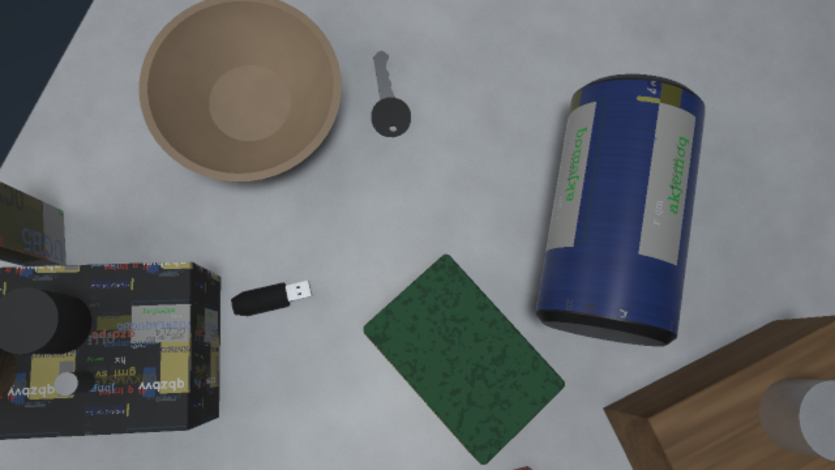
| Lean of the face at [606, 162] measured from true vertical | 54 degrees |
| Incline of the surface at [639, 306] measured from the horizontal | 5 degrees |
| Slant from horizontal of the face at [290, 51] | 42 degrees |
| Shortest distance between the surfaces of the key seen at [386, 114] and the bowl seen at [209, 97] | 0.026 meters |
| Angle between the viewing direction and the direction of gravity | 11 degrees |
